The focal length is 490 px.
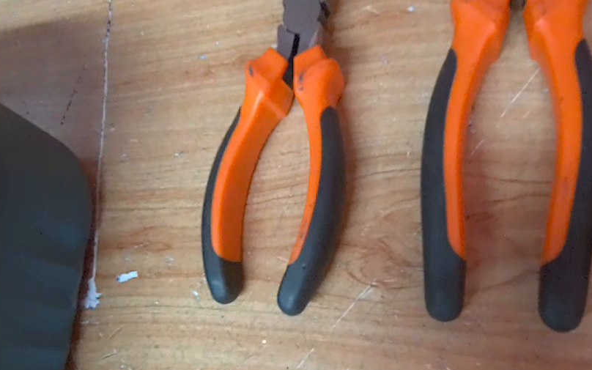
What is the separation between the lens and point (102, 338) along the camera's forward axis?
21.2 cm

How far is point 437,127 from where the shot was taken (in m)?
0.16

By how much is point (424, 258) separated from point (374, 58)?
0.268 ft

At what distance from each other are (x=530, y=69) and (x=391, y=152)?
0.05 meters

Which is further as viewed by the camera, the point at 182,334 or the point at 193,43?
the point at 193,43

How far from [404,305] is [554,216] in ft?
0.18

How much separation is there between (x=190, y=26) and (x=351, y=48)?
8.3 cm

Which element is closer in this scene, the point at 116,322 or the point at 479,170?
the point at 479,170

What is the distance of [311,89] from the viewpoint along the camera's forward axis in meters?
0.18

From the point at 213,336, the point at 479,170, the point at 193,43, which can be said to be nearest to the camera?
the point at 479,170

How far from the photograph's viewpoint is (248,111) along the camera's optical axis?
19.3 centimetres

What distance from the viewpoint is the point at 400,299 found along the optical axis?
6.49 inches

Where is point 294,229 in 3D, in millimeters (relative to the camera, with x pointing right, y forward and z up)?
(0, 191, -17)

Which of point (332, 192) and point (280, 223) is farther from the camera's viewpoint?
point (280, 223)

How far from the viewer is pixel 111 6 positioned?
0.27 m

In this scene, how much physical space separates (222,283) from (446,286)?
0.08 m

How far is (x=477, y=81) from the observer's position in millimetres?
166

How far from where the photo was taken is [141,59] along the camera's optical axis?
25.2 cm

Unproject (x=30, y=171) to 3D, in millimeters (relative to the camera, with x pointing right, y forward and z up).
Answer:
(-98, 196, 3)

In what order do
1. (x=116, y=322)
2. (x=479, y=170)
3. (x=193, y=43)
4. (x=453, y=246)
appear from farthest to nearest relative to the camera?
(x=193, y=43), (x=116, y=322), (x=479, y=170), (x=453, y=246)

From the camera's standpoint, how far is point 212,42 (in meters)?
0.24

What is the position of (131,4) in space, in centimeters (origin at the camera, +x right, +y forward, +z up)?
(-8.0, 26.7, 8.1)

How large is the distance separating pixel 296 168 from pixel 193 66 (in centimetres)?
7.4
